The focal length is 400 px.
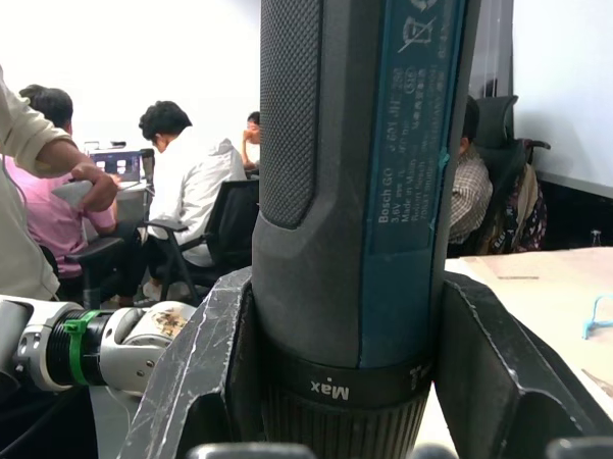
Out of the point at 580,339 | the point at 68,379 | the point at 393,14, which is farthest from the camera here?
the point at 580,339

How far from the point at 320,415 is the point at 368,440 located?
1.1 cm

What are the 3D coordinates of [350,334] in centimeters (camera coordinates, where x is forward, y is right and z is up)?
(6.8, 0.8, -1.8)

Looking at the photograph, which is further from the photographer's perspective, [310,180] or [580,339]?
[580,339]

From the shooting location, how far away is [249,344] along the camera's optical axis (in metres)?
0.072

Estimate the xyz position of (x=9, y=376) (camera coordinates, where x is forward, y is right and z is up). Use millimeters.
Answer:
(273, -203, -101)

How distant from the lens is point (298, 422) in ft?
0.259

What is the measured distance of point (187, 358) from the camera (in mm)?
62

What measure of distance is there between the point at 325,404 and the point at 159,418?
0.102 feet

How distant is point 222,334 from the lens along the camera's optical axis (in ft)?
0.215

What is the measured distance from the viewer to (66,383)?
0.279m

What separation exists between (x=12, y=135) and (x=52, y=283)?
0.276 metres

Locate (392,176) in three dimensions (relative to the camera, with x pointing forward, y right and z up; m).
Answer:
(0.061, 0.013, 0.008)

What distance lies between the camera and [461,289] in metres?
0.074

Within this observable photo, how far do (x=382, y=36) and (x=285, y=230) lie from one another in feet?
0.108

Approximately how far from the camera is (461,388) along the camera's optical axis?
2.78 inches

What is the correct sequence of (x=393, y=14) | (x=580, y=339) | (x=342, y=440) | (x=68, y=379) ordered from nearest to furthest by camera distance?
(x=393, y=14) < (x=342, y=440) < (x=68, y=379) < (x=580, y=339)

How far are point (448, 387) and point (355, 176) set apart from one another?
46mm

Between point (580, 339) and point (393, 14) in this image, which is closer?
point (393, 14)

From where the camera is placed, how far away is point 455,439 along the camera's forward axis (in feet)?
0.243

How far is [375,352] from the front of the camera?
0.070 meters
